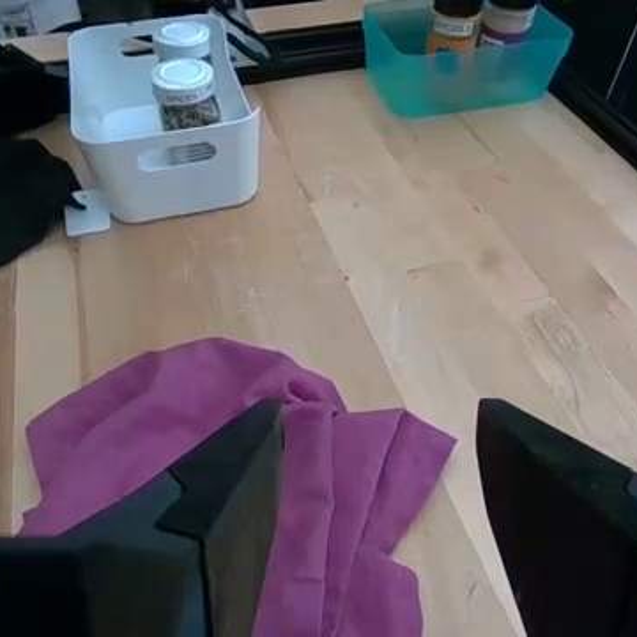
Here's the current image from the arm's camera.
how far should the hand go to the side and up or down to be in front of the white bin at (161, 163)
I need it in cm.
left: 13.7 centimeters; up: 1.6 centimeters
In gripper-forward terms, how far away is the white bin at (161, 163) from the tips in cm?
around 35.1 centimeters
